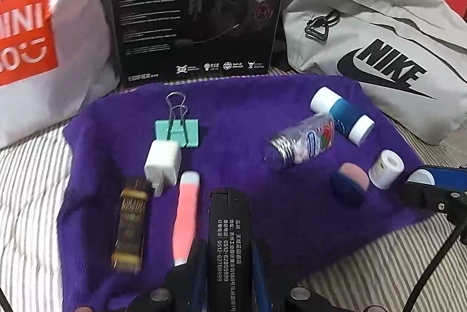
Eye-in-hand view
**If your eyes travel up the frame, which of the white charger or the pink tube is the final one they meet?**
The white charger

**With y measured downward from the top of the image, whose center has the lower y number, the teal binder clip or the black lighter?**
The teal binder clip

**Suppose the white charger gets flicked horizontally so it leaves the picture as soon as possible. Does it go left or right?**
Left

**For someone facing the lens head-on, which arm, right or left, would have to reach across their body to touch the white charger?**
Left

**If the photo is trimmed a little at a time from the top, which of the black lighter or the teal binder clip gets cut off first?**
The teal binder clip

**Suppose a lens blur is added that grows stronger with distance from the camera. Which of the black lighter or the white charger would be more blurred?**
The white charger

